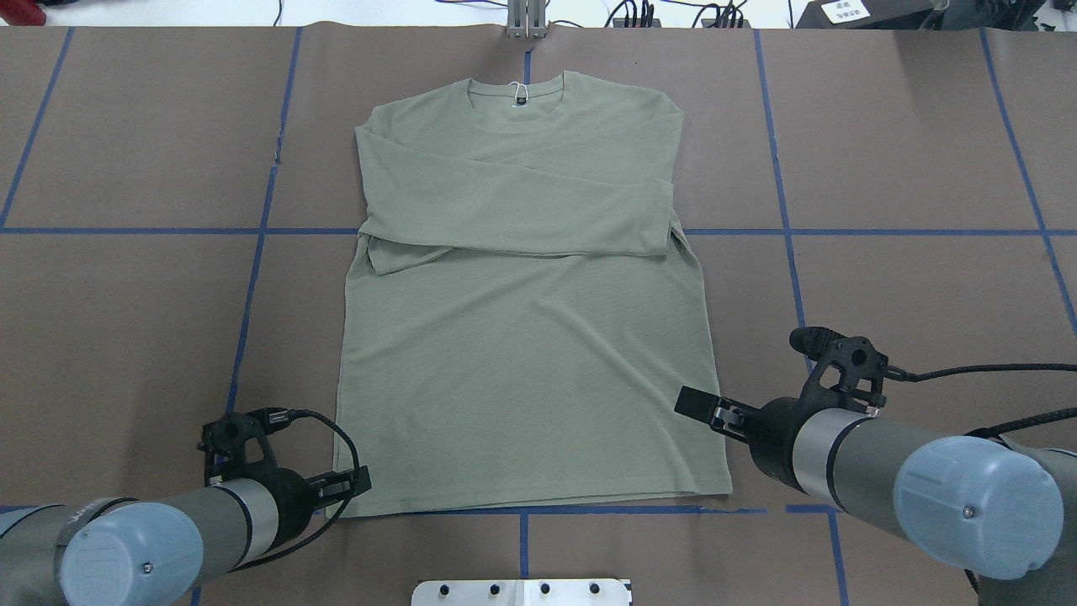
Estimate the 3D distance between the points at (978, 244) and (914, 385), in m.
0.264
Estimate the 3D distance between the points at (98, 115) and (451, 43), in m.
0.595
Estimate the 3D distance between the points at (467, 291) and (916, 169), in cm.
74.3
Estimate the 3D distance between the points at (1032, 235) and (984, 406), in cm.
29.6
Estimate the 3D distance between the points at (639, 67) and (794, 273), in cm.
44.0
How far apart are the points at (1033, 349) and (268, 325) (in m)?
1.096
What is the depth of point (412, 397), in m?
0.802
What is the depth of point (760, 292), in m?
0.867
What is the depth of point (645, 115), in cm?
97.1
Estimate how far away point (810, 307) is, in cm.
85.9
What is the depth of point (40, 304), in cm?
84.9
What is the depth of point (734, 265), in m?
0.887
